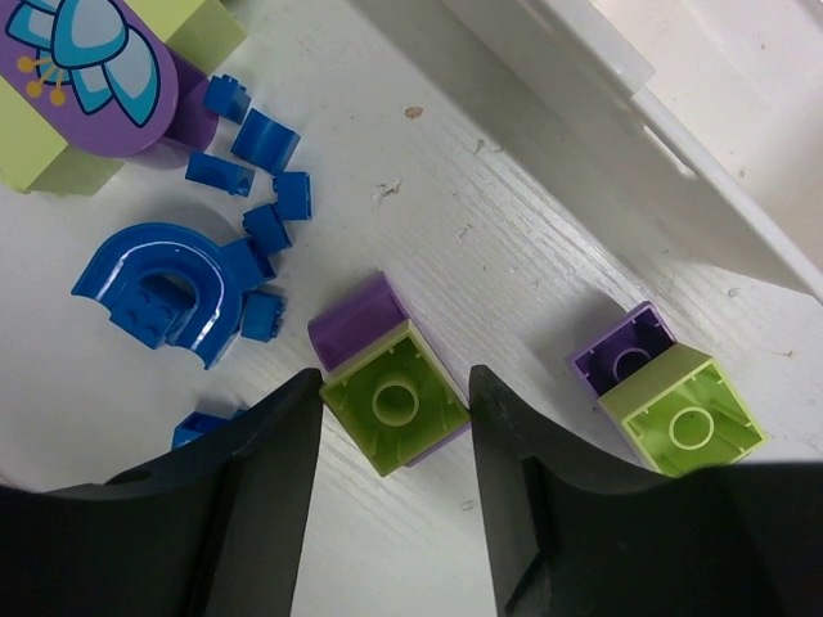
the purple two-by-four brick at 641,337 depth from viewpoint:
16.1 centimetres
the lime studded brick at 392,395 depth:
14.5 centimetres
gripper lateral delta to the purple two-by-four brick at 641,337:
right: 7.7 centimetres
